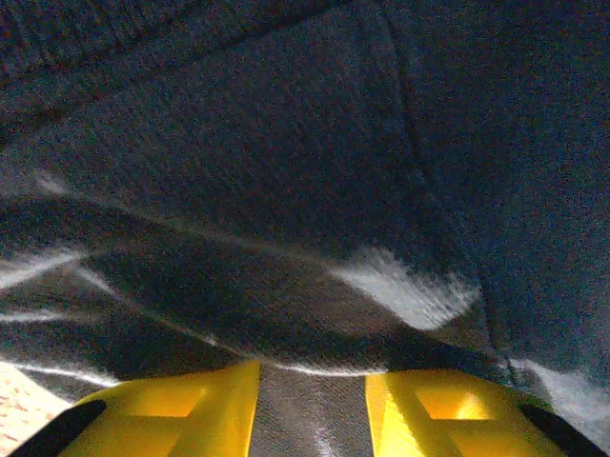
What's the distance to the spot at pixel (365, 166) from the camera position? Answer: 0.065 m
What's the depth of the spot at pixel (14, 390) in this frame? Answer: 0.106 m
Estimate the true distance between the spot at pixel (103, 221) and the spot at pixel (495, 78). Answer: 0.074 m
Estimate the distance from the camera to the spot at pixel (322, 168). Answer: 0.065 m
